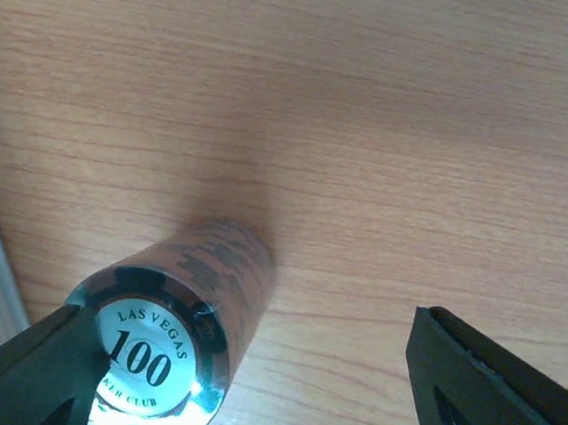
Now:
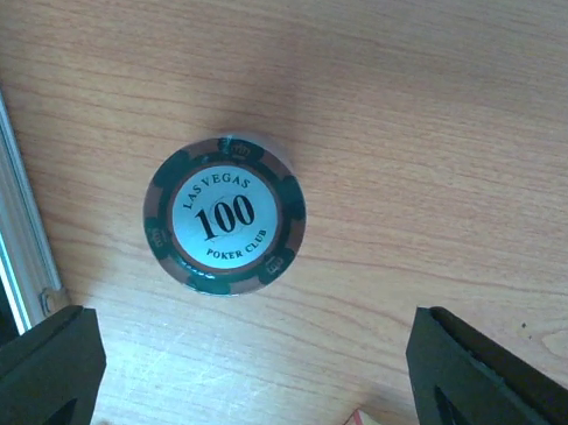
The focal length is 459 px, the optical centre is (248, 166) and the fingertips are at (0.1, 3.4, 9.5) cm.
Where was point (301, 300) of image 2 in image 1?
[302, 362]
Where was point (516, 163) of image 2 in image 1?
[531, 207]
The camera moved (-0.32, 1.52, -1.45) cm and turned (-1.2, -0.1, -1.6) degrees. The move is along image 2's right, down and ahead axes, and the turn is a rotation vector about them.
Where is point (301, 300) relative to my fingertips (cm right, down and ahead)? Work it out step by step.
Same point in image 1: (302, 362)
Lens distortion: small
Without the rotation = (302, 362) rotated by (1.2, 0.1, 1.6) degrees = (297, 352)
Shift in y = 352 - 300 = 52 px
Pixels from centre = 352 - 166 = 186 px
Depth = (focal length * move down - pixels from centre * move ahead) / shift = (459 * 1.52 - 186 * (-1.45)) / 52 = (697.68 - (-269.7)) / 52 = 967.38 / 52 = 18.6 cm
Right of the camera = (x - centre x) * depth / focal length = (301 - 248) * 18.6 / 459 = 2.1 cm
Down from the camera = (y - centre y) * depth / focal length = (300 - 166) * 18.6 / 459 = 5.4 cm
Offset = (right, down, depth) - fingertips = (2.1, 5.4, 18.6) - (0.1, 3.4, 9.5) = (2.0, 2.0, 9.1) cm
Between the fingers? no
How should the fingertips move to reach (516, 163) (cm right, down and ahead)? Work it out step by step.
Same point in image 1: (531, 207)
Lens distortion: small
Without the rotation = (531, 207) rotated by (1.2, 0.1, 1.6) degrees = (530, 205)
Shift in y = 205 - 163 = 42 px
Pixels from centre = 205 - 166 = 39 px
Depth = (focal length * move down - pixels from centre * move ahead) / shift = (459 * 1.52 - 39 * (-1.45)) / 42 = (697.68 - (-56.55)) / 42 = 754.23 / 42 = 18.0 cm
Right of the camera = (x - centre x) * depth / focal length = (516 - 248) * 18.0 / 459 = 10.5 cm
Down from the camera = (y - centre y) * depth / focal length = (163 - 166) * 18.0 / 459 = -0.1 cm
Offset = (right, down, depth) - fingertips = (10.5, -0.1, 18.0) - (0.1, 3.4, 9.5) = (10.4, -3.5, 8.5) cm
Between the fingers? no
